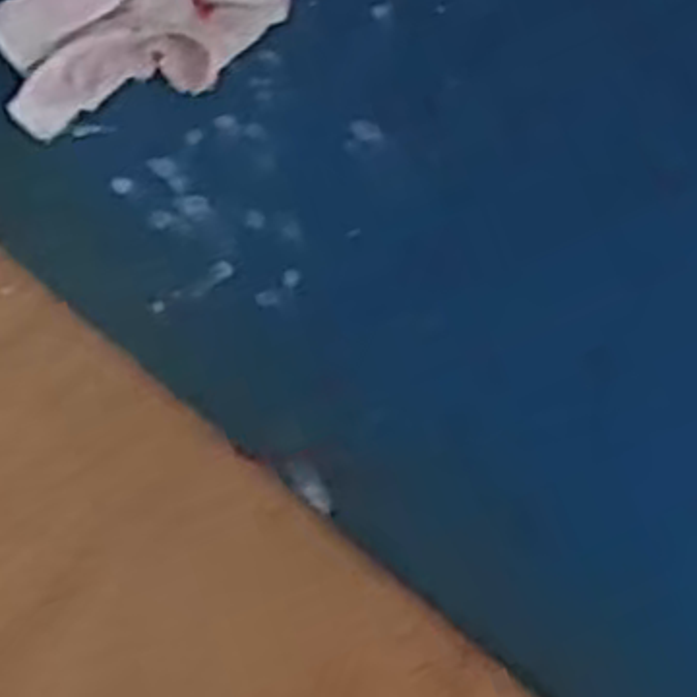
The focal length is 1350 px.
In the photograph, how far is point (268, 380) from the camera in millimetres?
602

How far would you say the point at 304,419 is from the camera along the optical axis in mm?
591

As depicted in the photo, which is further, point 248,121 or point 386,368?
point 248,121

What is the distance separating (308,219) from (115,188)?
96 mm

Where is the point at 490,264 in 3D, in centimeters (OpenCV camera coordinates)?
(6.8, -4.0, 64.5)

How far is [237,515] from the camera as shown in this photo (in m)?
0.560

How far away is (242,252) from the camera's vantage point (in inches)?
25.28

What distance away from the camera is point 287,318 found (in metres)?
0.622

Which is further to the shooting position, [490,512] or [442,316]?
[442,316]

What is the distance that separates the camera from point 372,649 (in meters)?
0.523

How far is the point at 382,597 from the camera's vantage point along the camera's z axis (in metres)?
0.538

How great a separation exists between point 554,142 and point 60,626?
344 mm

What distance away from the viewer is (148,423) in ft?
1.924

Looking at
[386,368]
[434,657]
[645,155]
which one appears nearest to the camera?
[434,657]

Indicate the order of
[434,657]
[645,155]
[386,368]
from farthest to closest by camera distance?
[645,155] > [386,368] > [434,657]

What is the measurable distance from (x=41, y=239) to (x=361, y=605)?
239 millimetres

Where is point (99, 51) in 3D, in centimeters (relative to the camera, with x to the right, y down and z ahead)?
(-12.9, -15.5, 70.6)

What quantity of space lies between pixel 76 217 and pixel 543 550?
0.901 ft

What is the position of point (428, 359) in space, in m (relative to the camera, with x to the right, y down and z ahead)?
(0.037, 0.005, 0.615)

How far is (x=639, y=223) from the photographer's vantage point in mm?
664

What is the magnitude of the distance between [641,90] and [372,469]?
0.937 ft

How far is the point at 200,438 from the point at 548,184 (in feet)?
0.733
